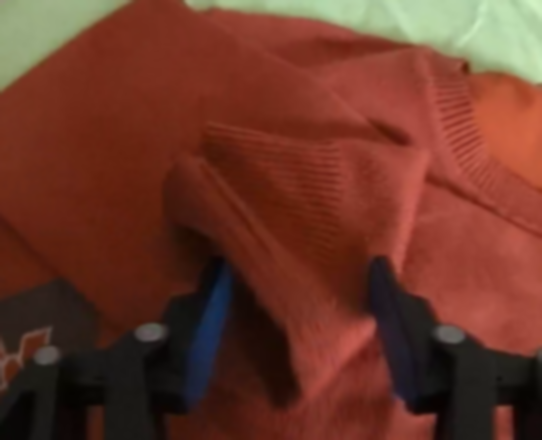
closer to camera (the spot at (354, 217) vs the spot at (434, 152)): The spot at (354, 217)
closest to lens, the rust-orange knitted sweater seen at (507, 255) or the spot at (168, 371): The spot at (168, 371)
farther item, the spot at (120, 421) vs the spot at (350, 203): The spot at (350, 203)
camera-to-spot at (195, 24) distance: 19.5 cm
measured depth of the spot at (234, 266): 11.4 cm
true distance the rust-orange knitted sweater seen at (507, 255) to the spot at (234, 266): 12.0 cm
